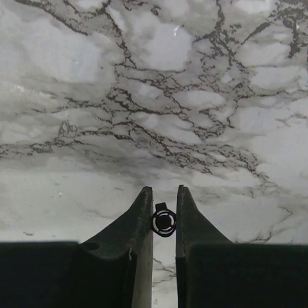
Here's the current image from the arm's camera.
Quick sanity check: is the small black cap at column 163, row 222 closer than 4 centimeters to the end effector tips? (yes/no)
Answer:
yes
